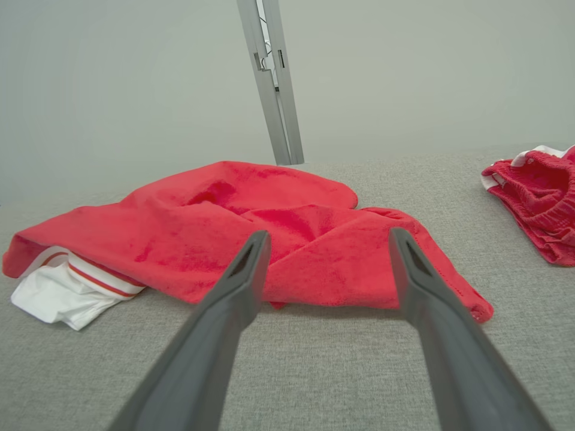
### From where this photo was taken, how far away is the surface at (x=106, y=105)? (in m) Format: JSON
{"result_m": 0.763}

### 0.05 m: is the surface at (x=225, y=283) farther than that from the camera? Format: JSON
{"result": true}

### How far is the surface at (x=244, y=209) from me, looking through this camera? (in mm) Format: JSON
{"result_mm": 297}

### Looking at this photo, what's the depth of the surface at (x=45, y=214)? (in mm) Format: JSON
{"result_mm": 458}

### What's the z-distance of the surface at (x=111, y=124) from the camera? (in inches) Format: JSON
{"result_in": 31.1}

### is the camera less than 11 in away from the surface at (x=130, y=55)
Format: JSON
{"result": false}

